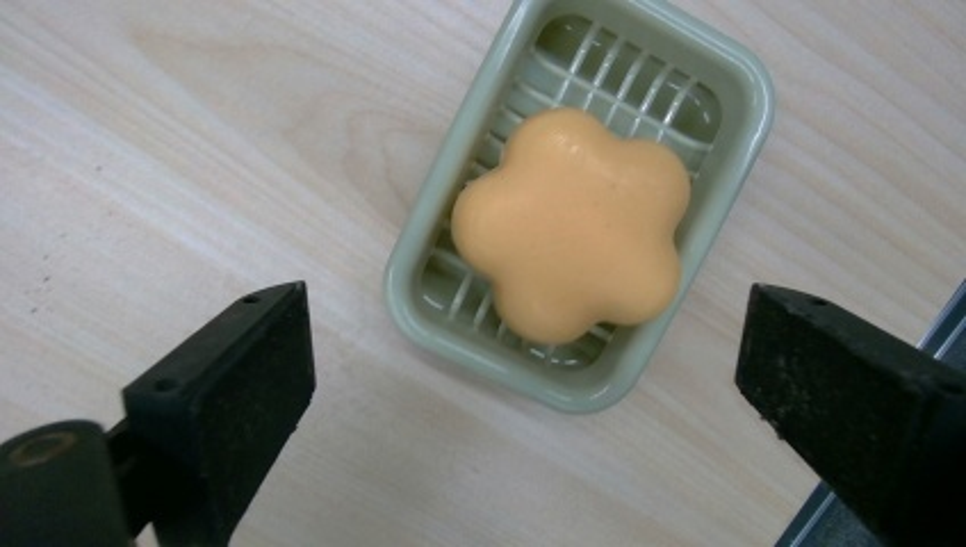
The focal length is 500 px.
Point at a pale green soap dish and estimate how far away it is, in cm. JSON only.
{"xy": [454, 160], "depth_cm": 15.4}
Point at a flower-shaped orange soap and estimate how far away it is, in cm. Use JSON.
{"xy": [575, 224], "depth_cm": 12.6}
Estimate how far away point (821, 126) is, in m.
0.182
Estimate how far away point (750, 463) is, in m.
0.195
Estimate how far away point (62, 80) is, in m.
0.167
